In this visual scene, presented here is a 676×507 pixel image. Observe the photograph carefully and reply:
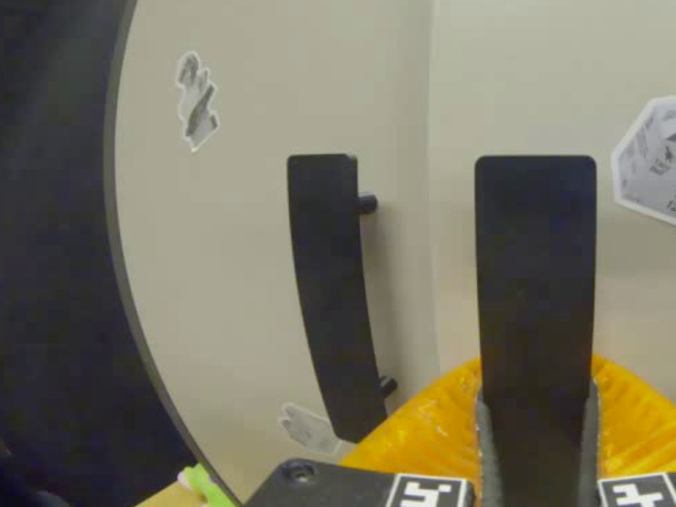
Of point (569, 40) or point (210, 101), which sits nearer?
point (569, 40)

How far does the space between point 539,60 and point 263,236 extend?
156mm

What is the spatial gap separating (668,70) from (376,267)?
0.15 meters

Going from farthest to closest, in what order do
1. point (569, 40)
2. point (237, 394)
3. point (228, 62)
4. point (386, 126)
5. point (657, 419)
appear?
point (237, 394), point (228, 62), point (386, 126), point (569, 40), point (657, 419)

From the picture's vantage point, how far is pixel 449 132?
0.474 ft

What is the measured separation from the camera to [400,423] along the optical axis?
0.357 ft

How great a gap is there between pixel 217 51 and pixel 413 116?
5.10 inches

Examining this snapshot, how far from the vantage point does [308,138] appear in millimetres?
194

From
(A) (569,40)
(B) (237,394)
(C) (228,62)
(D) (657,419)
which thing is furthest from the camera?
(B) (237,394)

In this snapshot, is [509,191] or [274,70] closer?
[509,191]

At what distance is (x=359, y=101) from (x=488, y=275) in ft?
0.36

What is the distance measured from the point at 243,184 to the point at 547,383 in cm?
17.3

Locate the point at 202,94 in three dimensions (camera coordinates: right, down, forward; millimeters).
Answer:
(-84, -92, 225)

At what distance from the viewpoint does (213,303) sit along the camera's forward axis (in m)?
0.26

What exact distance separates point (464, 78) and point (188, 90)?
17.0 cm

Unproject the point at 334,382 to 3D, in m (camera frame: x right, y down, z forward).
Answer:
(-0.005, 0.060, 0.179)

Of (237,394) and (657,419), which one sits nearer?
(657,419)

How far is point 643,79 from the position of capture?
0.10 meters

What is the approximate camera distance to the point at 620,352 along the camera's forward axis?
13.2 centimetres

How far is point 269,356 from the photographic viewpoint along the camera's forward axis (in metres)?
0.24

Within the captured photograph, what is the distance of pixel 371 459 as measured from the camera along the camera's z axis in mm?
95

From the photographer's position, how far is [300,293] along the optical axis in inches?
6.81

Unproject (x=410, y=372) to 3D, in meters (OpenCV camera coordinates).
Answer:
(0.030, 0.064, 0.200)
